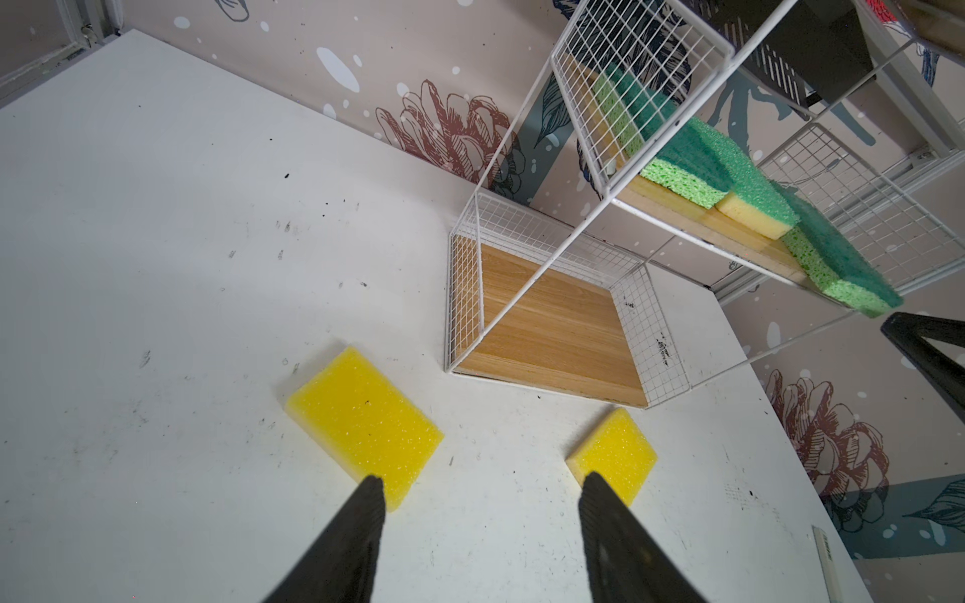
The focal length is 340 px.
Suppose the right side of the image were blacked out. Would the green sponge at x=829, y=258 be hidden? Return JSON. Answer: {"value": "yes"}
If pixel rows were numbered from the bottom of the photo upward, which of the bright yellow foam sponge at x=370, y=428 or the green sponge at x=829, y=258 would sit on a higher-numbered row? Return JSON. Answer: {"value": "the green sponge"}
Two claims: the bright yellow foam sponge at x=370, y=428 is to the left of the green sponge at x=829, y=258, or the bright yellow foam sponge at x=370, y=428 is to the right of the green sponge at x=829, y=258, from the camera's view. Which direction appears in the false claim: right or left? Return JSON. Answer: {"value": "right"}
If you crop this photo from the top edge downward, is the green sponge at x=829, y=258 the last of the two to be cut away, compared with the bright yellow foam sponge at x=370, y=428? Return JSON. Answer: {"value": "no"}
